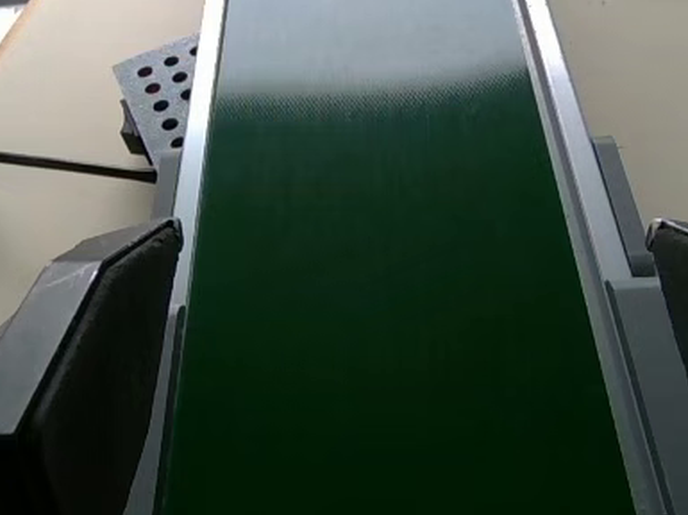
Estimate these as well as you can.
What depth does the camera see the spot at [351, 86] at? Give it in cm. 16 centimeters
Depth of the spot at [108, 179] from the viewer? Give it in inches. 10 inches
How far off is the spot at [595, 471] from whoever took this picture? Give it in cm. 11 centimeters
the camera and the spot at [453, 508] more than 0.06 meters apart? Yep
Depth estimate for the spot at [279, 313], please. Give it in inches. 5 inches
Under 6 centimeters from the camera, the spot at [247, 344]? Nope
